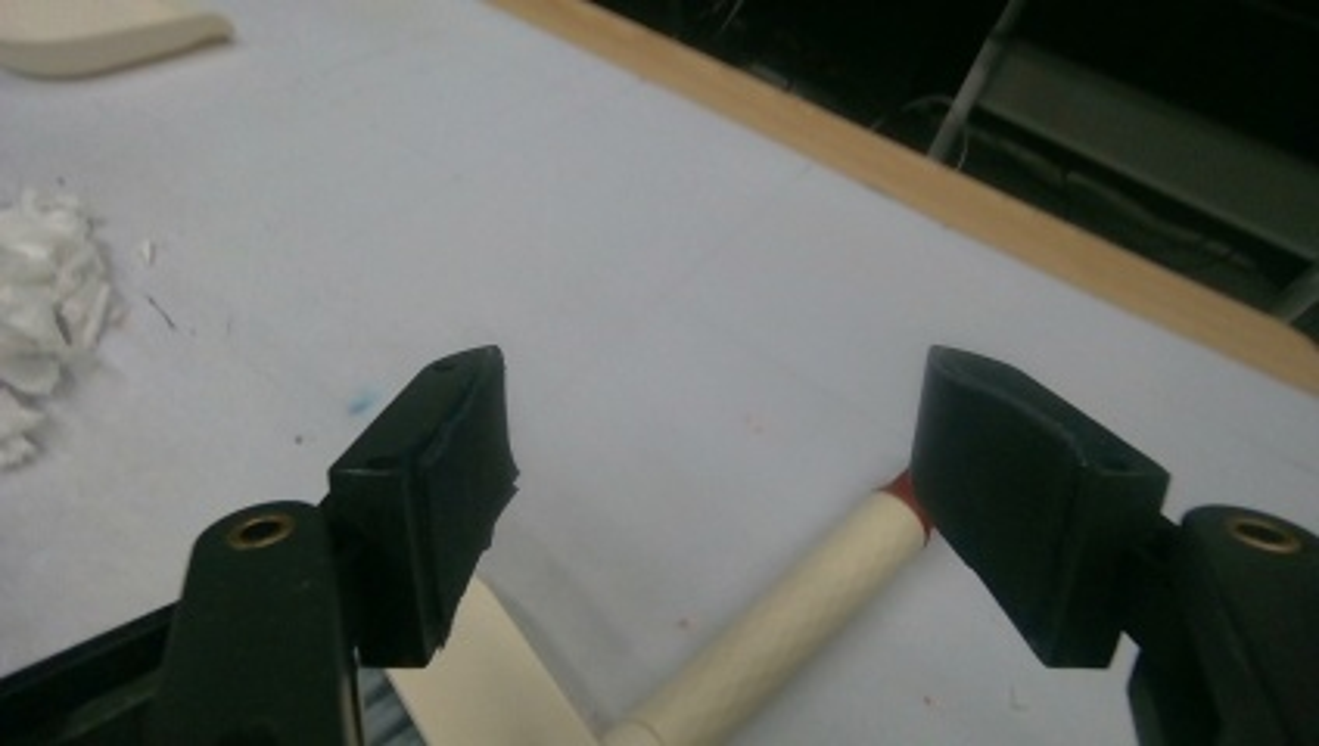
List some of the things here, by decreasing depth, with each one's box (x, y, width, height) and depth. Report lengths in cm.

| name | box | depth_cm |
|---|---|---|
| crumpled white tissue | [0, 190, 112, 279] | 24.3 |
| wooden handle | [604, 491, 323, 255] | 18.0 |

